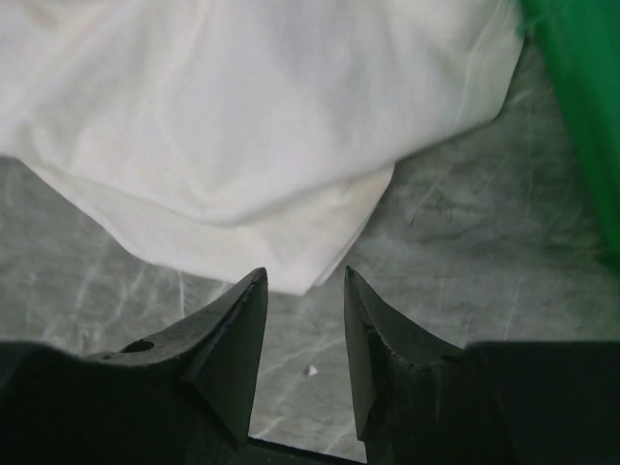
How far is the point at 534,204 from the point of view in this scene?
0.666ft

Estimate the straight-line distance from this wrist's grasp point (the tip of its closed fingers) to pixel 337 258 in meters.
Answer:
0.066

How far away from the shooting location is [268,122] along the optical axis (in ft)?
0.556

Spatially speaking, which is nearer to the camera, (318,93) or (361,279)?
(361,279)

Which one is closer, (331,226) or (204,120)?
(204,120)

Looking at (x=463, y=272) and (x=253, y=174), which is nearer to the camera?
(x=253, y=174)

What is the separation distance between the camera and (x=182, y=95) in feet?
0.623

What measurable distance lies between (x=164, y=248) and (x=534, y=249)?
21.5cm

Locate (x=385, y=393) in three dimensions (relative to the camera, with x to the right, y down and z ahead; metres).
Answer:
(0.010, 0.025, 0.059)

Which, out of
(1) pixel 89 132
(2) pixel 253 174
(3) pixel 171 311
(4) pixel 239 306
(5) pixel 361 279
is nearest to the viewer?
(4) pixel 239 306

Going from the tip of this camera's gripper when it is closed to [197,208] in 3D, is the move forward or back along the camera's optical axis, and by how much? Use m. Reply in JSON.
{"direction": "forward", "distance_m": 0.052}

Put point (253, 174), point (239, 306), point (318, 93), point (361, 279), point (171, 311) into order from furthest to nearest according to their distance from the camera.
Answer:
1. point (171, 311)
2. point (253, 174)
3. point (318, 93)
4. point (361, 279)
5. point (239, 306)

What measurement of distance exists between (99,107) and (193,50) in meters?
0.062

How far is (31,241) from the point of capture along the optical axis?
0.835ft

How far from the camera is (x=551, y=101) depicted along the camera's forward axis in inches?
7.32

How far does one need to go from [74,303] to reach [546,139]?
0.314 meters

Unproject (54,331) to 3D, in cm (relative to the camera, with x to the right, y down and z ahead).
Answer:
(-19.4, 7.5, 27.8)

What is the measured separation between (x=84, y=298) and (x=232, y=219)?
0.475 ft

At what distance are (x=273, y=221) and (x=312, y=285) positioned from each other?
0.042 meters

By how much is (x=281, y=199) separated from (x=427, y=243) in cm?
9.0

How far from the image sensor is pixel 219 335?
0.084 m

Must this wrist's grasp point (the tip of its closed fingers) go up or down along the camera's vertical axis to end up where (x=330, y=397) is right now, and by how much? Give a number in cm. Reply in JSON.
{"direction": "down", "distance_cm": 9.7}

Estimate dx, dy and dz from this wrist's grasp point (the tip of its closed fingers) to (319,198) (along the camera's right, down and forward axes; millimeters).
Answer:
(6, -35, 47)

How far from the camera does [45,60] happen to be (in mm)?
204

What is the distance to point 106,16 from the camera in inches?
7.47

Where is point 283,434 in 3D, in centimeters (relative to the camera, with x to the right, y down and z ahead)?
(-2.6, 15.0, 27.9)

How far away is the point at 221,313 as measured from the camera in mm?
98
